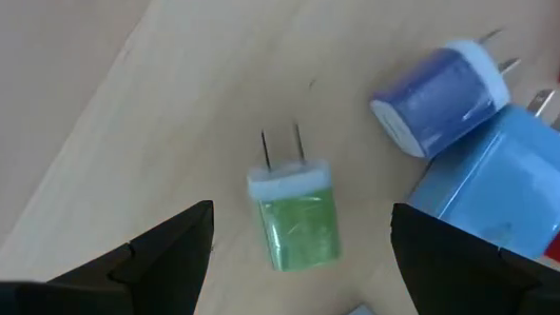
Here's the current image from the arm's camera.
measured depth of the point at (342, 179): 5.8 inches
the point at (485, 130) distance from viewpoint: 4.9 inches
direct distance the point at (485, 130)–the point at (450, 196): 1.1 inches
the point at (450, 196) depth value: 5.0 inches
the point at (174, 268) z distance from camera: 2.9 inches
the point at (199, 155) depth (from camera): 5.5 inches
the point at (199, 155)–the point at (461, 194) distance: 4.0 inches
